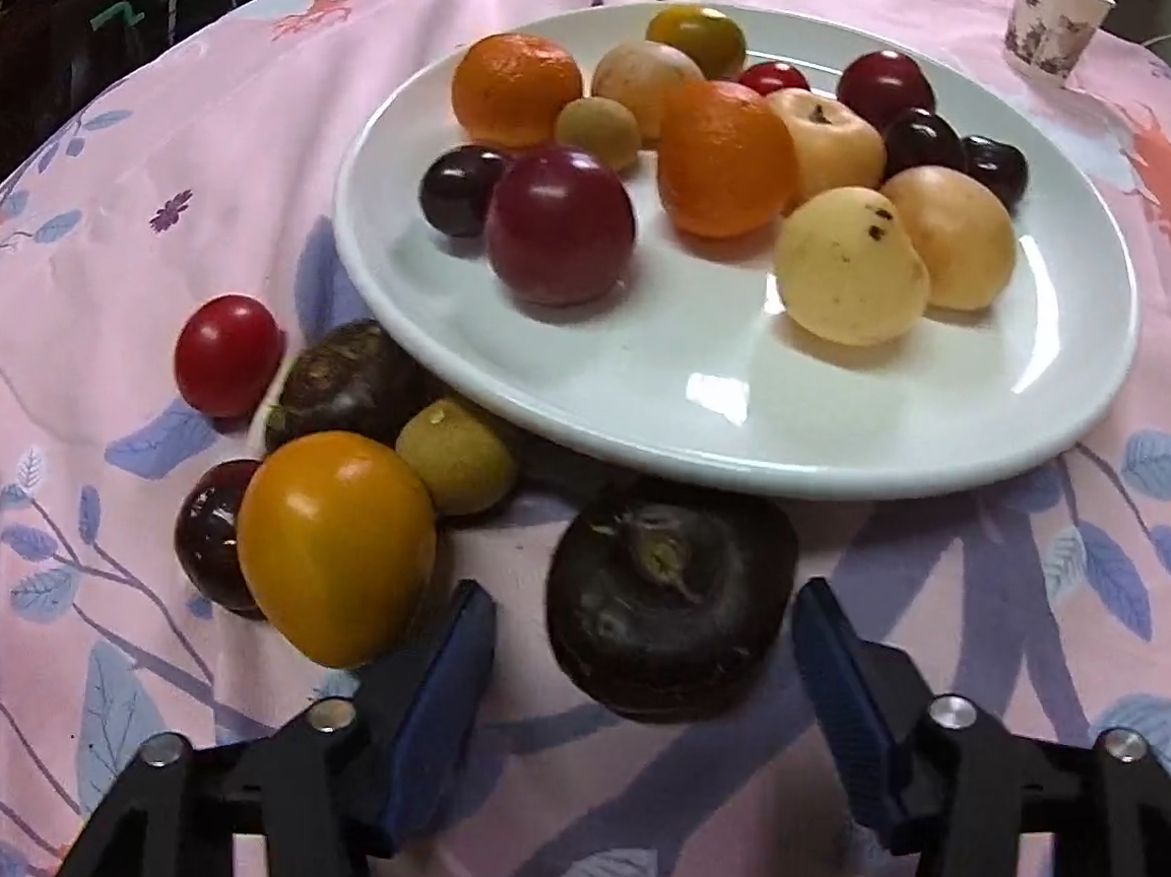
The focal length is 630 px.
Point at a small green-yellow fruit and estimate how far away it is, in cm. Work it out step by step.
Location: (458, 457)
Endpoints: (425, 408), (492, 509)
Size in pixels = sqrt((492 - 425)^2 + (509 - 408)^2) = 121 px
Actual size: about 2.5 cm
Depth = focal length * actual size / size in pixels = 630 * 2.5 / 121 = 13.0 cm
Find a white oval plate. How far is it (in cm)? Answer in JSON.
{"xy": [705, 381], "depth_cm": 15.0}
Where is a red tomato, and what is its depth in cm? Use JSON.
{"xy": [228, 370], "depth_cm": 13.2}
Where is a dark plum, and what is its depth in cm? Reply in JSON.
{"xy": [212, 538], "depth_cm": 10.4}
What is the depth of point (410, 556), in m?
0.105
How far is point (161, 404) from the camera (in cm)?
14.9
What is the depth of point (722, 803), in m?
0.102
